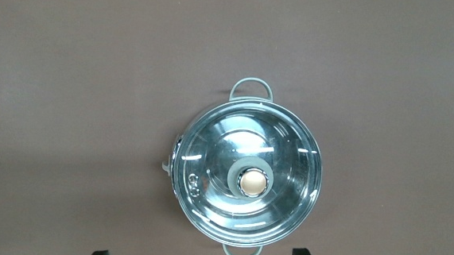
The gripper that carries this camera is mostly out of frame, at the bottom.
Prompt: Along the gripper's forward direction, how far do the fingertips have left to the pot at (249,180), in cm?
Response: 27.9 cm from the fingertips.

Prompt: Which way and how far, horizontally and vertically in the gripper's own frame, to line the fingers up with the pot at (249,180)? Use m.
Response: Go 0.052 m right and 0.028 m down.

